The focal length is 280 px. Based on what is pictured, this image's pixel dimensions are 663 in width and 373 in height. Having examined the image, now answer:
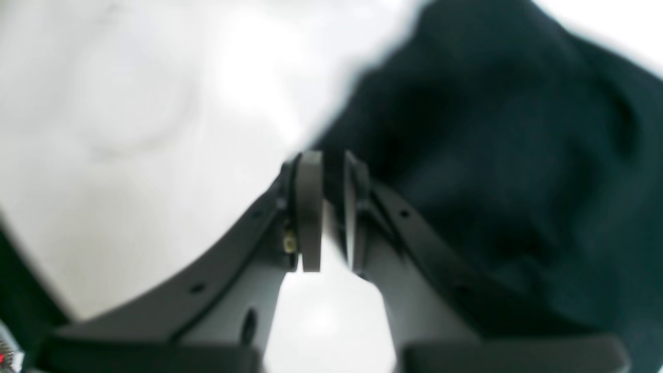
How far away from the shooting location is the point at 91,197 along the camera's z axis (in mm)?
225

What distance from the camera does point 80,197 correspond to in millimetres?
225

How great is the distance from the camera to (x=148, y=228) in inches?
8.84

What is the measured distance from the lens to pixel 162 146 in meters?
0.23

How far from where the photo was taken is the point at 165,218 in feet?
0.74

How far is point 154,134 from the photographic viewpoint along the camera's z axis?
0.23 m
